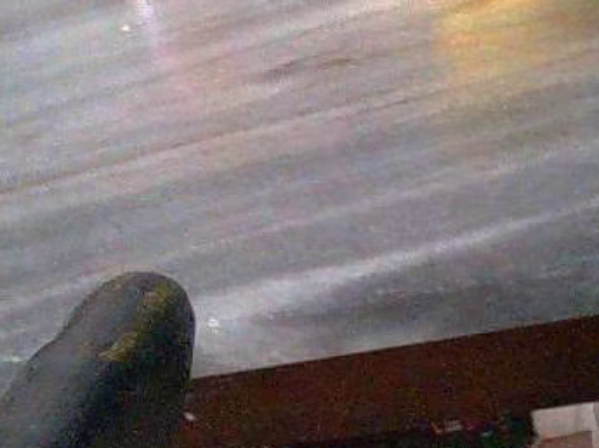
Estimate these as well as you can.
| farther object (the point at column 301, row 370 | the point at column 247, row 99) | point at column 247, row 99 |
| distance camera to the point at column 414, row 28 (inches) | 9.1 |
| the point at column 283, row 384 range from camera (inches) | 6.2 |
| the point at column 236, row 264 depth estimate (inches) | 6.1 |
| the point at column 275, row 214 range from camera (inches) | 6.5 |
| the point at column 391, row 179 camera depth (inches) | 6.5 |
